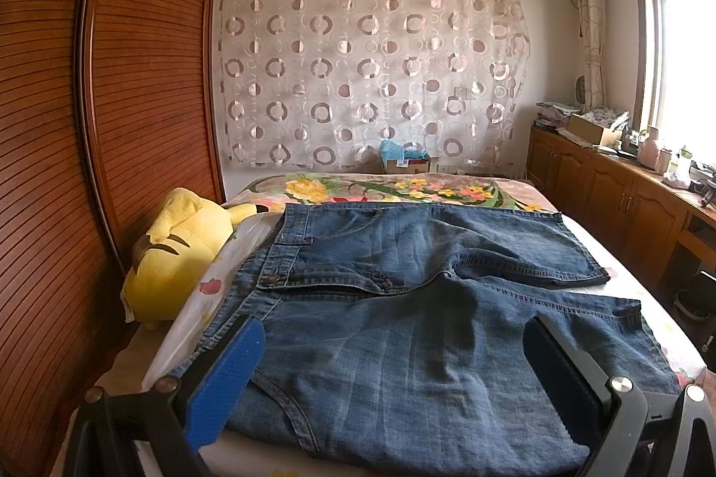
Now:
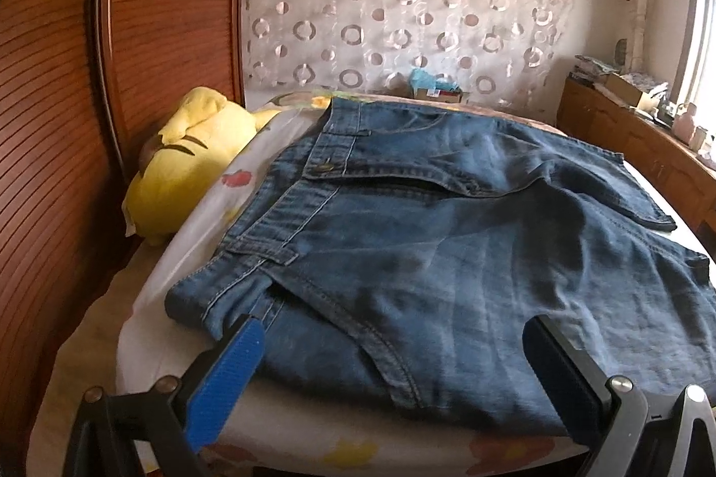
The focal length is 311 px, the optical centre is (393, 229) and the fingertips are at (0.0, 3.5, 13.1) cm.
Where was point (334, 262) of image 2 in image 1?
[273, 356]
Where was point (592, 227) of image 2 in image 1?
[486, 309]
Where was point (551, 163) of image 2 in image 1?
[457, 254]
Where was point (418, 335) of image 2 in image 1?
[322, 405]
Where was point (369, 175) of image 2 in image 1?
[304, 285]
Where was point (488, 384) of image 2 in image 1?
[364, 438]
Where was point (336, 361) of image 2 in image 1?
[269, 420]
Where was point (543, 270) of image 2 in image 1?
[437, 352]
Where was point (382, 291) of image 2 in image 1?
[303, 376]
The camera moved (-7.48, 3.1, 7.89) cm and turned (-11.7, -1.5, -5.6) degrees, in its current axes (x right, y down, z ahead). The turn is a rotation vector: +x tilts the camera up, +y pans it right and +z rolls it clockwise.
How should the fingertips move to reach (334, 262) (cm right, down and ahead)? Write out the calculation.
Match in image 1: (273, 356)
Lens distortion: too large to triangulate
Depth by eye ≈ 19.7 cm
Right of the camera = (x - centre x) × depth / focal length = (334 - 393) × 19.7 / 311 = -3.7 cm
Down from the camera = (y - centre y) × depth / focal length = (262 - 229) × 19.7 / 311 = 2.1 cm
Offset = (right, down, depth) - fingertips = (-3.7, 2.1, 19.7) - (0.0, 3.5, 13.1) = (-3.7, -1.4, 6.6) cm
Between the fingers? no
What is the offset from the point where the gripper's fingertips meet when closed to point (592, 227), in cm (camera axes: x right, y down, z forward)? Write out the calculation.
Match in image 1: (486, 309)
Lens distortion: too large to triangulate
Depth by eye ≈ 22.9 cm
Right of the camera ≈ 17.2 cm
Down from the camera ≈ -0.2 cm
Offset = (right, down, depth) - fingertips = (17.2, -0.2, 22.9) - (0.0, 3.5, 13.1) = (17.2, -3.7, 9.8) cm
Between the fingers? no
